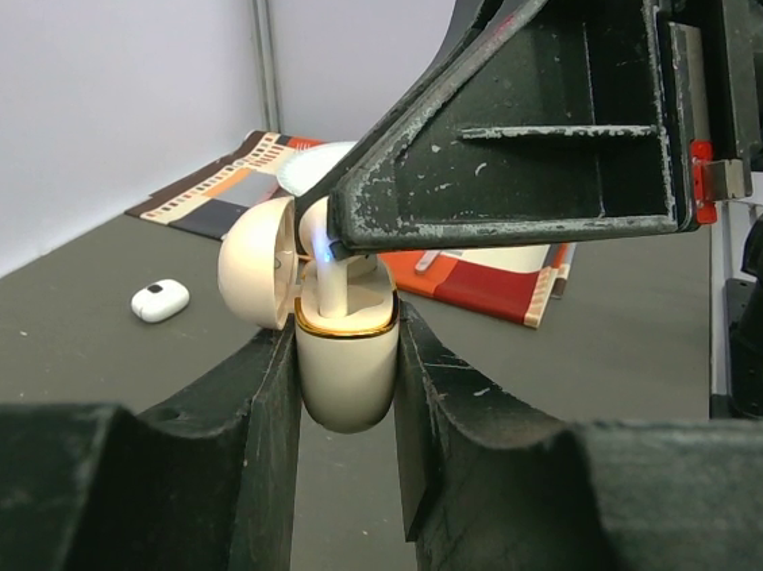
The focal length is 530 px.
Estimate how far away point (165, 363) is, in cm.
47.8
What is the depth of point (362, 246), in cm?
10.3
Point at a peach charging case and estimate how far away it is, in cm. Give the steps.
Pixel: (347, 348)
Edges: (249, 209), (391, 397)
Span in pixels = sqrt((391 - 249)^2 + (397 - 209)^2) = 236 px
True span ≈ 5.1 cm
Distance from the camera = focal length * true span / span in pixels = 530 * 5.1 / 236 = 11.5 cm
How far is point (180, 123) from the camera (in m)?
0.827
